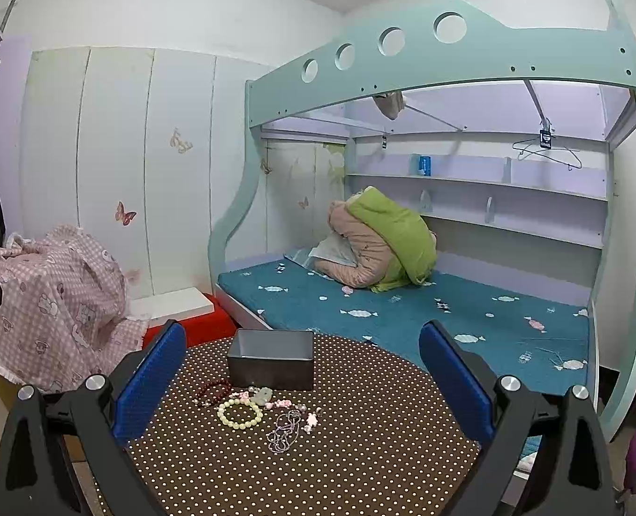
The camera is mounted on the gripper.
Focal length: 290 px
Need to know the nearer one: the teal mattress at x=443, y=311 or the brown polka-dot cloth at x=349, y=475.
Should be the brown polka-dot cloth.
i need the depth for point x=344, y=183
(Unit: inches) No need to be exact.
90 inches.
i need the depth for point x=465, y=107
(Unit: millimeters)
I'd estimate 1447 millimeters.
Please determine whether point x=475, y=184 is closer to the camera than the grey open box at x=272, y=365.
nope
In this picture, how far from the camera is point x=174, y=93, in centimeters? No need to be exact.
About 129 centimeters.
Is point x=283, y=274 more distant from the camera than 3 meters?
nope
